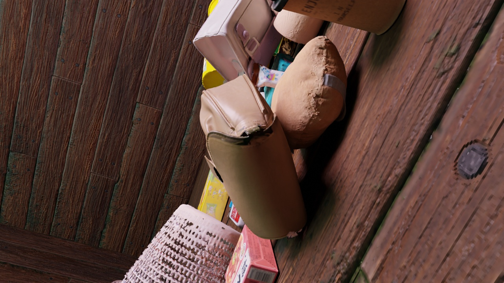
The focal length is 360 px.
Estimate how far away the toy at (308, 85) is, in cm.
52.0
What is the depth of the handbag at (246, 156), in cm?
46.1
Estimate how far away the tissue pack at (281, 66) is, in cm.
72.5
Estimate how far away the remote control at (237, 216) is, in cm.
82.7
